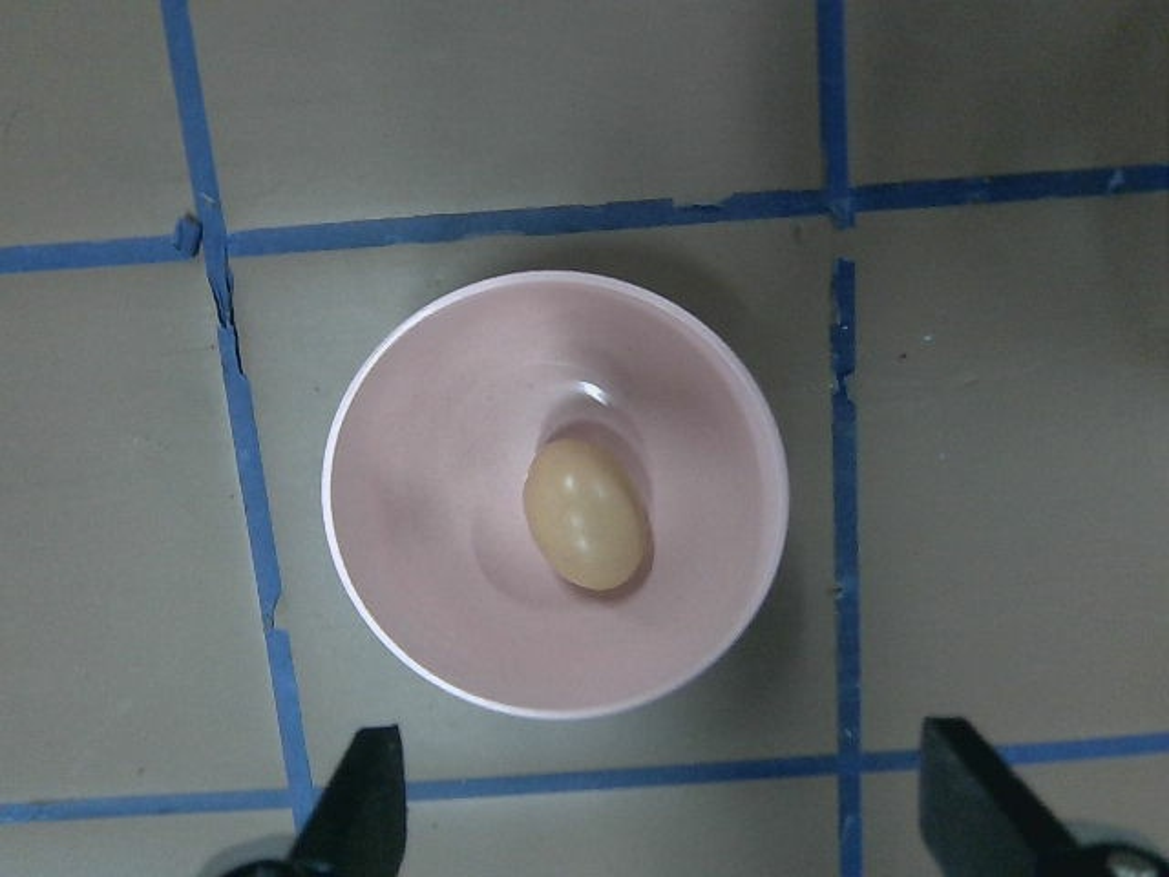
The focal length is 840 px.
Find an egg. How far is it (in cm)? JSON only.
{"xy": [581, 503], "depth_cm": 30.7}
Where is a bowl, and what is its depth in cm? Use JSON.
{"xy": [521, 360], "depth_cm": 32.2}
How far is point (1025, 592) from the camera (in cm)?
35.1
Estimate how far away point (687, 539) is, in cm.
32.2
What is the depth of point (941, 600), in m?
0.352
